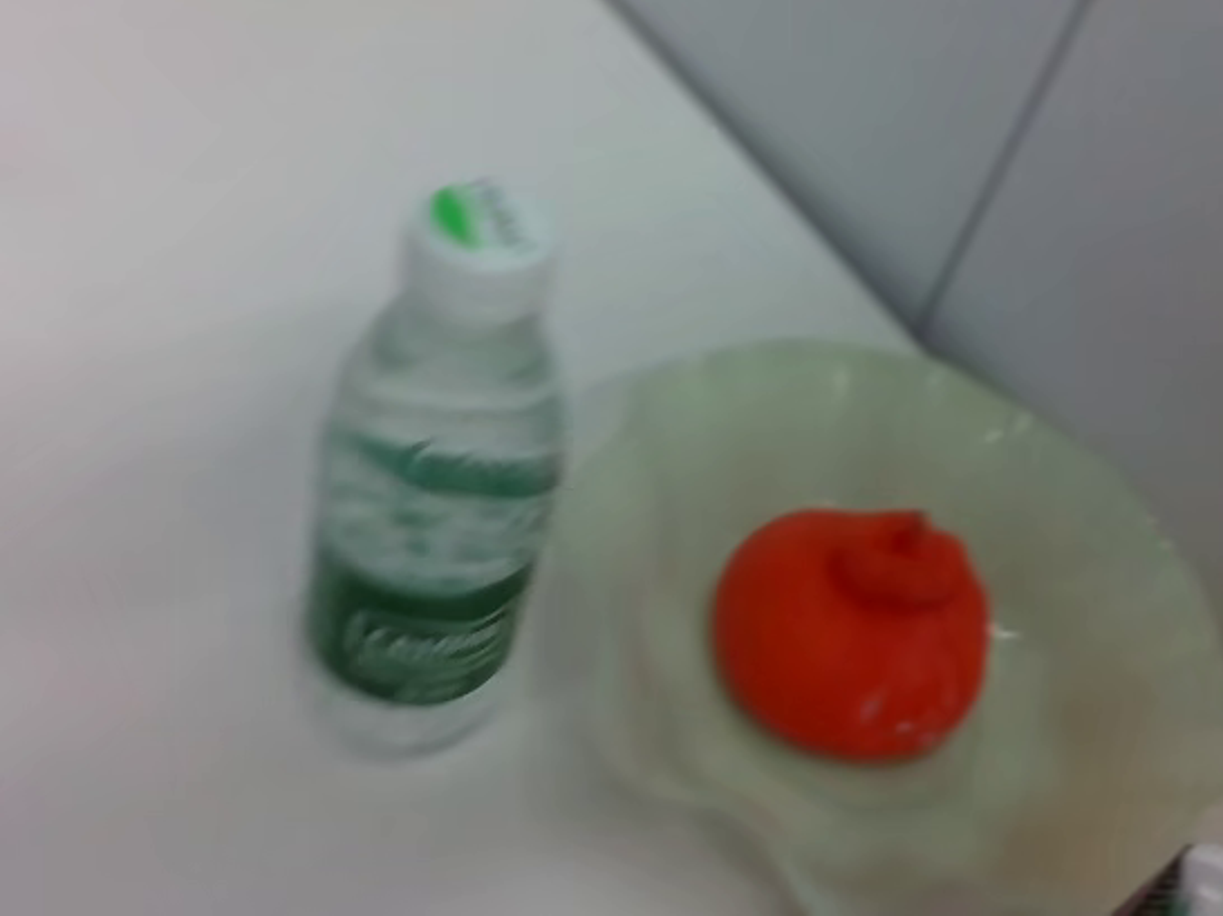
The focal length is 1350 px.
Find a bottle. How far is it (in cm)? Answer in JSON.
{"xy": [431, 471], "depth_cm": 31.6}
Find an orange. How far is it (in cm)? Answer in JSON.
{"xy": [852, 634], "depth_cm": 40.4}
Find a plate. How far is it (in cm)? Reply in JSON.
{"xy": [1121, 583], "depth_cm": 46.2}
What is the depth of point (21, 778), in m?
0.36
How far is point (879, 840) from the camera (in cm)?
41.0
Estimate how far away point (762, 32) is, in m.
0.64
